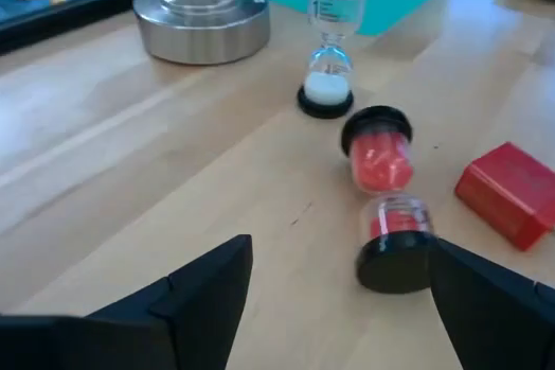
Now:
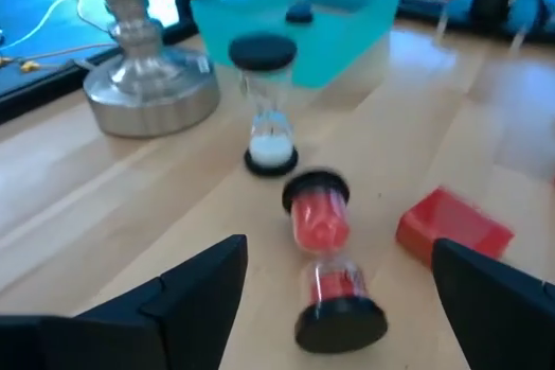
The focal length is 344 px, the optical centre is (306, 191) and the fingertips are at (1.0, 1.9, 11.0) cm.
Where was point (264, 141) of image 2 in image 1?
[321, 78]
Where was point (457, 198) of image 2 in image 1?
[527, 156]
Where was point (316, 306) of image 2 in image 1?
[380, 240]
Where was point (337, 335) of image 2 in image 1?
[398, 272]
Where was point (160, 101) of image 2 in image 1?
[211, 28]
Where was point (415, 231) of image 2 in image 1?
[481, 183]
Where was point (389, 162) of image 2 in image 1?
[449, 115]
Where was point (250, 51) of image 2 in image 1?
out of view
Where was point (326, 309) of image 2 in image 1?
[392, 242]
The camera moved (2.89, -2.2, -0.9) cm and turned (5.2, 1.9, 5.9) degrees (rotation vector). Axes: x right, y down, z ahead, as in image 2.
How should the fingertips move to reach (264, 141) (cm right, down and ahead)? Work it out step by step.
In image 1: (321, 78)
Lens distortion: small
With the camera's turn undone = (321, 78) rotated by (-5.2, -1.9, -5.9) degrees = (300, 111)
Shift in x = 300 - 264 = 36 px
Pixels from centre = 300 - 306 = -6 px
Depth = (focal length * move right - pixels from centre * move ahead) / shift = (344 * 2.89 - (-6) * (-0.9)) / 36 = (994.16 - 5.4) / 36 = 988.76 / 36 = 27.5 cm
Right of the camera = (x - centre x) * depth / focal length = (264 - 306) * 27.5 / 344 = -3.4 cm
Down from the camera = (y - centre y) * depth / focal length = (141 - 191) * 27.5 / 344 = -4.0 cm
Offset = (right, down, depth) - fingertips = (-3.4, -4.0, 27.5) - (1.0, 1.9, 11.0) = (-4.4, -5.9, 16.5) cm
If I closed now, would that point be between the fingertips? no
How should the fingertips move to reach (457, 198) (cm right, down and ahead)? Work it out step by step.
In image 1: (527, 156)
Lens distortion: small
With the camera's turn undone = (527, 156) rotated by (-5.2, -1.9, -5.9) degrees = (507, 166)
Shift in x = 507 - 457 = 50 px
Pixels from centre = 507 - 306 = 201 px
Depth = (focal length * move right - pixels from centre * move ahead) / shift = (344 * 2.89 - 201 * (-0.9)) / 50 = (994.16 - (-180.9)) / 50 = 1175.06 / 50 = 23.5 cm
Right of the camera = (x - centre x) * depth / focal length = (457 - 306) * 23.5 / 344 = 10.3 cm
Down from the camera = (y - centre y) * depth / focal length = (198 - 191) * 23.5 / 344 = 0.5 cm
Offset = (right, down, depth) - fingertips = (10.3, 0.5, 23.5) - (1.0, 1.9, 11.0) = (9.3, -1.4, 12.5) cm
If I closed now, would that point be between the fingertips? no
